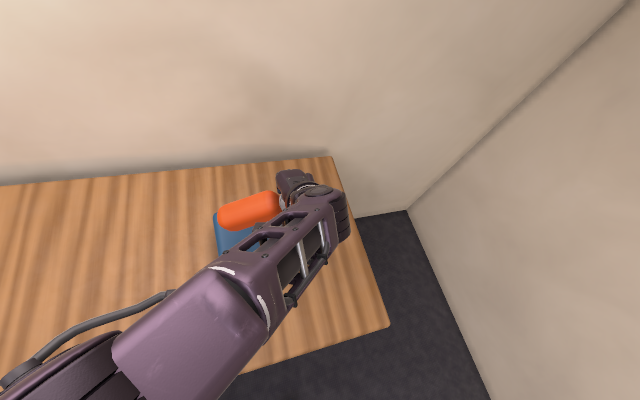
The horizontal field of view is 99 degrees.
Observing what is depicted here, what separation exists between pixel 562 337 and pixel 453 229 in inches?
23.49

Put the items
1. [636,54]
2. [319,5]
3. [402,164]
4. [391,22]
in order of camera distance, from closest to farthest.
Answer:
[319,5] < [391,22] < [636,54] < [402,164]

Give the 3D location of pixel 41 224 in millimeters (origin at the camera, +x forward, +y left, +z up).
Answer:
(643, 654, -58)

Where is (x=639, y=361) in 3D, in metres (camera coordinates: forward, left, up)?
(0.829, -0.966, -0.488)

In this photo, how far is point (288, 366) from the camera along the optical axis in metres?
1.262

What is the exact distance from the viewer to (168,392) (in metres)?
0.140

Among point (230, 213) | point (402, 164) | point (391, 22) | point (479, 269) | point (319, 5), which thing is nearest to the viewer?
point (230, 213)

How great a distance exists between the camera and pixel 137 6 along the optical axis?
470mm

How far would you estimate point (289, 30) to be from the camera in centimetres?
57.5

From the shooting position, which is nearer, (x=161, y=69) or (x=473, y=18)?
(x=161, y=69)

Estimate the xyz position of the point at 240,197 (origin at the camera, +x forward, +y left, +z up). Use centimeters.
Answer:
(78.5, 22.8, 0.7)

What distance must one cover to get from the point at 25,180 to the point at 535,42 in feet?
4.853

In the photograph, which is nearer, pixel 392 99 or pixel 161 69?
pixel 161 69

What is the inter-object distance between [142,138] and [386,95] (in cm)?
69.2

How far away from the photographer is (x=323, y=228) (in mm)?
291

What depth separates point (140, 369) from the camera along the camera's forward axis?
139 mm

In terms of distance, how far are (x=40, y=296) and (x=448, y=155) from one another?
145.0cm

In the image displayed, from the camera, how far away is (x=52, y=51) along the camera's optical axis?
495 mm

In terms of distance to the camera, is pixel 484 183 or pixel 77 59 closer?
pixel 77 59

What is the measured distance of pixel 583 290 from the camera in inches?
37.02

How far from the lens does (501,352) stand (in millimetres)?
1283

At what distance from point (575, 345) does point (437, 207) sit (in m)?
0.785

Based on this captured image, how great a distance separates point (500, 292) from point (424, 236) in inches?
20.42
